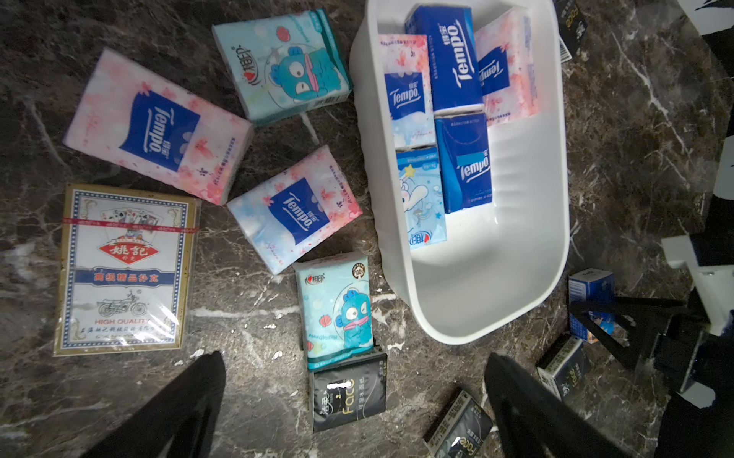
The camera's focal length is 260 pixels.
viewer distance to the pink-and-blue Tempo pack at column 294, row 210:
16.7 centimetres
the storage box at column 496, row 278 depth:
25.0 centimetres
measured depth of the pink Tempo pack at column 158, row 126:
13.7 centimetres
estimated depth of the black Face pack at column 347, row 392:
20.0 centimetres
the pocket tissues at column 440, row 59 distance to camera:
19.7 centimetres
